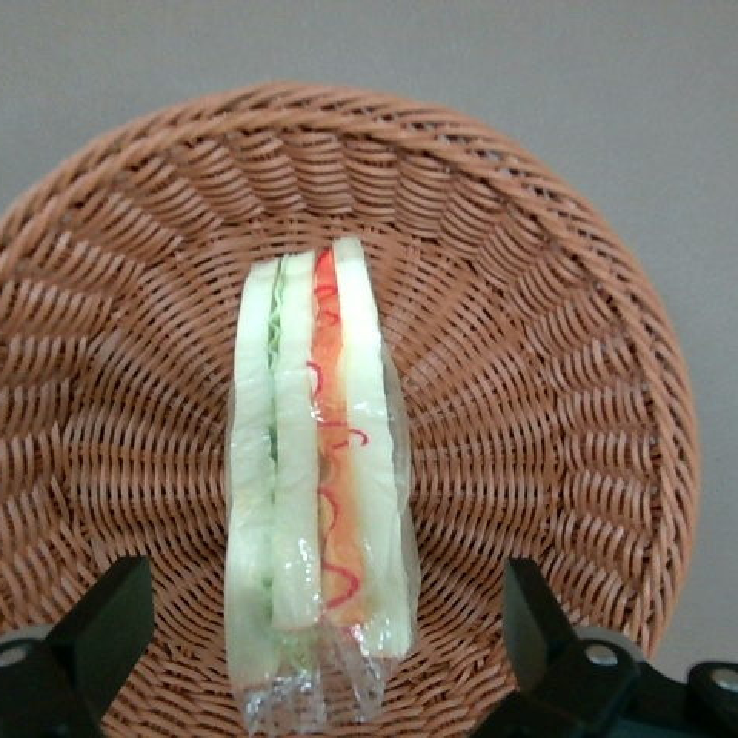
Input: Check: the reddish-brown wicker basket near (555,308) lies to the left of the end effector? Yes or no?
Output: no
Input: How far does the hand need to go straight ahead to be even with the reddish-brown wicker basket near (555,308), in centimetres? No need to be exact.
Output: approximately 9 centimetres
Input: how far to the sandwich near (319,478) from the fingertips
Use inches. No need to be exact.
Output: approximately 1 inch
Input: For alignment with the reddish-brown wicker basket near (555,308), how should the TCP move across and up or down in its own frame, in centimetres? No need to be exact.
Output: 8 centimetres to the right, then 7 centimetres up
